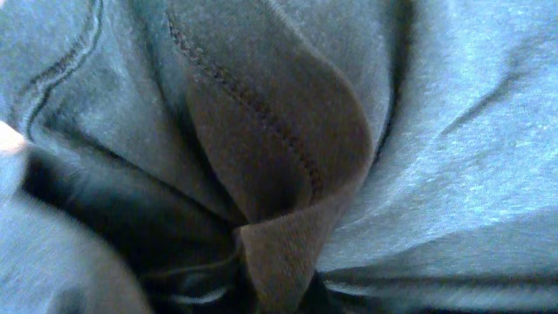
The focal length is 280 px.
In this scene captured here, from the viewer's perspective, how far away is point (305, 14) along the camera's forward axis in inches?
3.11

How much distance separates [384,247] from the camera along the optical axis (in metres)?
0.095

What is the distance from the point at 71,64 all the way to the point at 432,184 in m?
0.118

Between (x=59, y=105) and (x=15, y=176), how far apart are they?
35 millimetres

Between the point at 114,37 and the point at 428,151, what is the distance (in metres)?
0.100

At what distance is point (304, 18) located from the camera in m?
0.079

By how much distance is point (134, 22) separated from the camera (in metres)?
0.081

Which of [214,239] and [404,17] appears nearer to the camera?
[404,17]

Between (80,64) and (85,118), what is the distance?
0.016m

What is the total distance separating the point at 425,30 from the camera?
3.07 inches

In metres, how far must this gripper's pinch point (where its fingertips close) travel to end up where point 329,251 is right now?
0.018

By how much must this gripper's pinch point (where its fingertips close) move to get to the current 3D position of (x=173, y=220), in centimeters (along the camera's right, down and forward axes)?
(-3.7, -1.2, 0.4)

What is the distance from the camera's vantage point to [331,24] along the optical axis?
0.080m

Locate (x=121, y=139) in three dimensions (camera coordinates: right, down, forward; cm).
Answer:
(-5.1, -0.6, 9.1)

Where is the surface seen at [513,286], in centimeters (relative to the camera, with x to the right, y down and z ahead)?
(8.2, 4.5, 9.8)

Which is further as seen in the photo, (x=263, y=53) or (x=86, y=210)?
(x=86, y=210)

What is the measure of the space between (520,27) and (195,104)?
9.5cm

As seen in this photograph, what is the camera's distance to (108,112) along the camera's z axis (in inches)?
3.49

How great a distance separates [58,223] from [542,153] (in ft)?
0.537

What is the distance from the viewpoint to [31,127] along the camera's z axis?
0.091 meters

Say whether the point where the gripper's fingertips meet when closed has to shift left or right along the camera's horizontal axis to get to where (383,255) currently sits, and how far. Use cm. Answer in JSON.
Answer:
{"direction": "right", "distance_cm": 3.7}

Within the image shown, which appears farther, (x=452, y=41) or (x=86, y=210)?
(x=86, y=210)

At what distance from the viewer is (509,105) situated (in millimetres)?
83

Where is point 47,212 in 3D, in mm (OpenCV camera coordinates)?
(-85, 20, 102)
